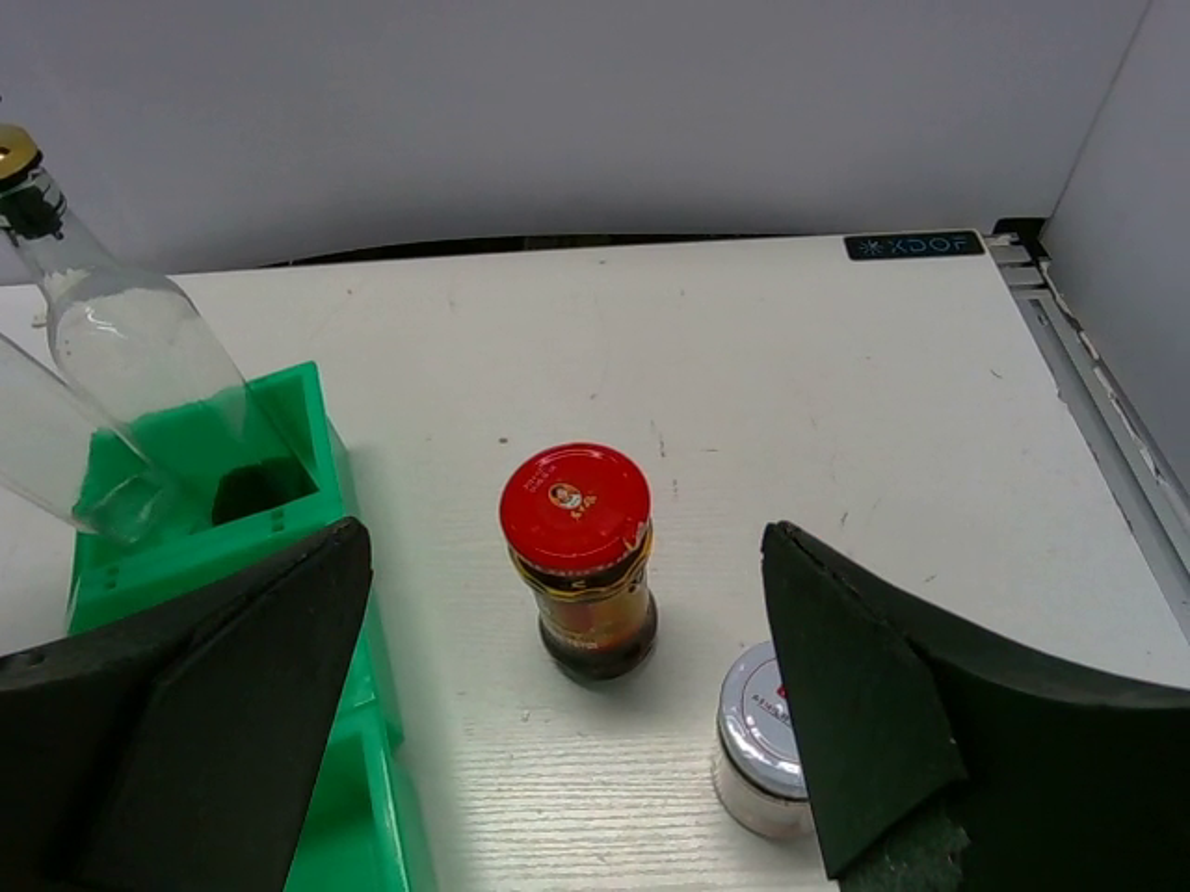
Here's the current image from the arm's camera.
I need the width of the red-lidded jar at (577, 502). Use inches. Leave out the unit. 2.3
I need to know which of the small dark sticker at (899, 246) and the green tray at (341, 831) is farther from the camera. small dark sticker
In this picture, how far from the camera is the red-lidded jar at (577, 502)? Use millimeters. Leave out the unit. 315
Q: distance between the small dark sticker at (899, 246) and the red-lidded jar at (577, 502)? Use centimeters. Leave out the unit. 44.5
